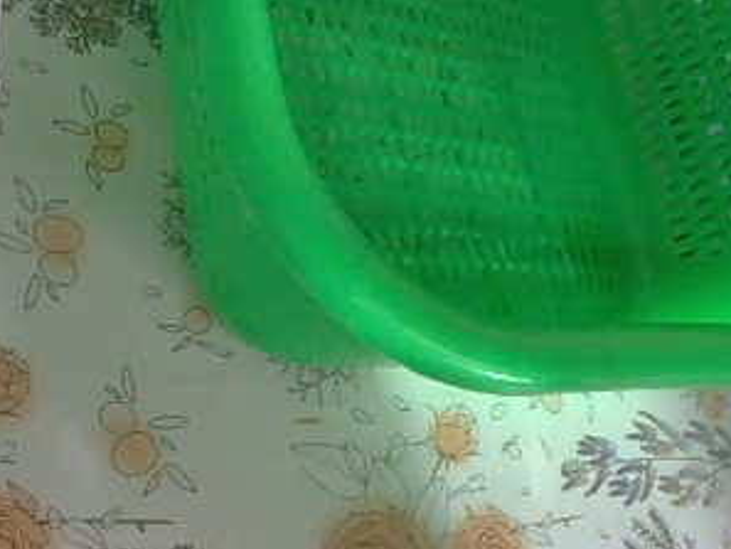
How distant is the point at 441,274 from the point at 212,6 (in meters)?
0.151

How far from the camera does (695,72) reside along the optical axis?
14.99 inches

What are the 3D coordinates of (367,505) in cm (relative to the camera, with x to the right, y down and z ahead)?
(0.1, 6.7, 27.4)

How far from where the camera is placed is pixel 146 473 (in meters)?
0.242

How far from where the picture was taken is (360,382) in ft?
0.948

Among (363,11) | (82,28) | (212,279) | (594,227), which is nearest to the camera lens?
(212,279)

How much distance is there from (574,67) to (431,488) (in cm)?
20.1

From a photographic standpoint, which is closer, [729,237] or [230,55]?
[230,55]

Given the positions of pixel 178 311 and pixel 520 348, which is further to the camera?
pixel 178 311

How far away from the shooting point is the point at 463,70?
14.39 inches

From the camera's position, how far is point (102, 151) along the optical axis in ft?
0.890

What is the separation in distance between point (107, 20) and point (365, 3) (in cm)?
10.2

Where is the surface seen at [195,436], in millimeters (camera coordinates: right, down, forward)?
(-45, 43, 253)

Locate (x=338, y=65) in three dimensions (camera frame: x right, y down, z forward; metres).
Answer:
(-0.009, -0.071, 0.330)

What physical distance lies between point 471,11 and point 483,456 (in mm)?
180

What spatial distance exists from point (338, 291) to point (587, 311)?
0.647ft

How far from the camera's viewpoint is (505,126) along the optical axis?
0.366 meters

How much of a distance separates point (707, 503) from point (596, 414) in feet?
0.200

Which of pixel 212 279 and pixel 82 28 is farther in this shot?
pixel 82 28

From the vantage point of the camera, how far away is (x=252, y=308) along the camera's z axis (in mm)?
247

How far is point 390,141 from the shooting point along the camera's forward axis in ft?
1.084

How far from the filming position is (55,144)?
264 mm

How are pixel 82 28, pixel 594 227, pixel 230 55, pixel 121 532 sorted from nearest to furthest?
pixel 230 55 → pixel 121 532 → pixel 82 28 → pixel 594 227
